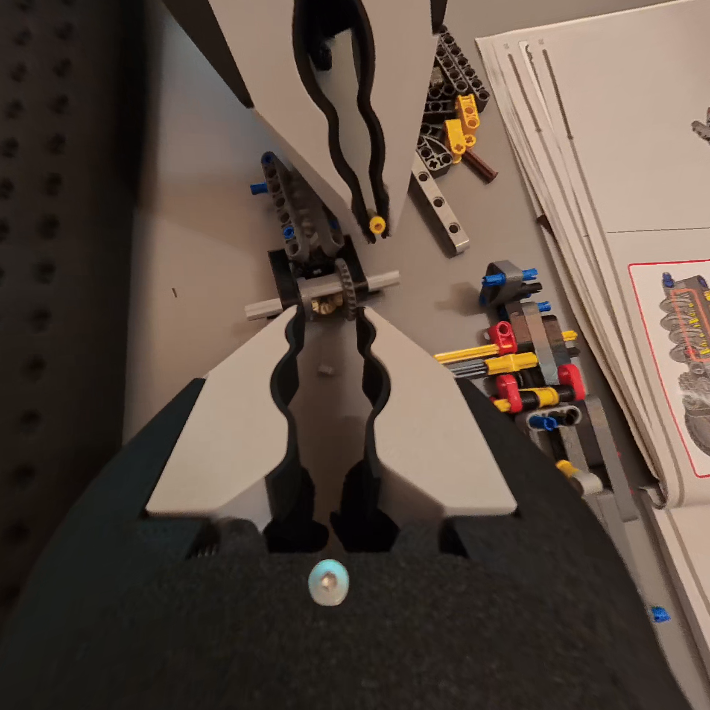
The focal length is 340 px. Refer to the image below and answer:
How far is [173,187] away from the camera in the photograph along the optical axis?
0.177 metres

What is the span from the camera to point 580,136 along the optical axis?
19.1cm

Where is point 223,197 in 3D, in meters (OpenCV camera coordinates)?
(-0.071, -0.084, 0.178)

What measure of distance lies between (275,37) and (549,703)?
0.506 feet

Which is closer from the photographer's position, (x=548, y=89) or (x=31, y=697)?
(x=31, y=697)

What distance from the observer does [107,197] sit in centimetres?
15.6

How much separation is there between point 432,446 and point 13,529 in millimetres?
164

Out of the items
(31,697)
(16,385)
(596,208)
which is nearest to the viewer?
(31,697)

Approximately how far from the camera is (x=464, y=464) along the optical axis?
0.241 ft

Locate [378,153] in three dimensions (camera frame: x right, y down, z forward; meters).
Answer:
(0.008, -0.074, 0.124)

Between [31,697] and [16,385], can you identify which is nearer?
[31,697]

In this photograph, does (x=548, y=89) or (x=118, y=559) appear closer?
(x=118, y=559)

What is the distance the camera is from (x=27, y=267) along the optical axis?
14.3 cm

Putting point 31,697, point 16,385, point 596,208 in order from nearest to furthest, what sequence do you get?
point 31,697 → point 16,385 → point 596,208

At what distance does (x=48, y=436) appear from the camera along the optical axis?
5.25 inches

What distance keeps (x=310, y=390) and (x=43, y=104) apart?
7.51 inches

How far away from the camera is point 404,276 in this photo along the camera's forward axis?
6.95 inches

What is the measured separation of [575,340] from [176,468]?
0.182 m

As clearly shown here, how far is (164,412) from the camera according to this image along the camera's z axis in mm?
81

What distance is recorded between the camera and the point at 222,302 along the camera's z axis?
169mm

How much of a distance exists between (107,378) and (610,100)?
11.76 inches

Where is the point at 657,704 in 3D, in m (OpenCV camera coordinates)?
(0.037, 0.042, 0.046)

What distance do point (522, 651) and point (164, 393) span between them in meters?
0.161
